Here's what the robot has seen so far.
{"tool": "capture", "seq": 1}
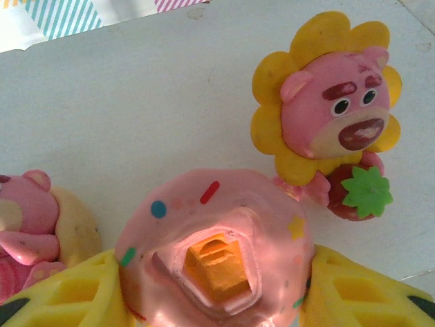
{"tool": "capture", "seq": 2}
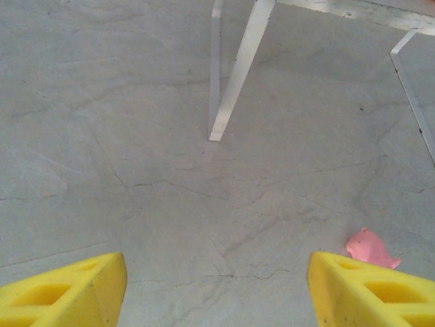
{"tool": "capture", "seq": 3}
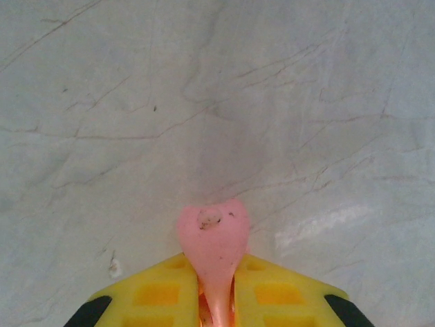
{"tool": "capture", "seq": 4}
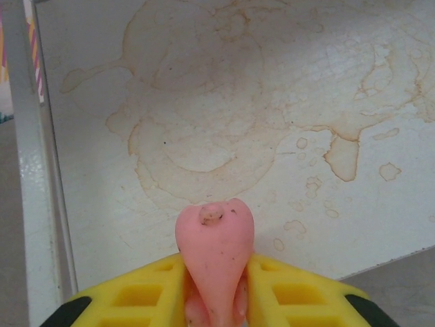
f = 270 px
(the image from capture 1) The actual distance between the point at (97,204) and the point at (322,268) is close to 10 cm.
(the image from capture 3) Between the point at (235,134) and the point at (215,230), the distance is 4 cm.
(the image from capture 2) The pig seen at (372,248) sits 24 cm from the camera.
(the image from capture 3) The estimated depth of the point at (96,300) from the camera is 6 cm.
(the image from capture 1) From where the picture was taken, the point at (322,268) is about 7 cm away.
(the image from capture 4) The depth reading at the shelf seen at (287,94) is 13 cm.
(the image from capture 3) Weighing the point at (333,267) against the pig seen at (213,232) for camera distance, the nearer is the pig seen at (213,232).
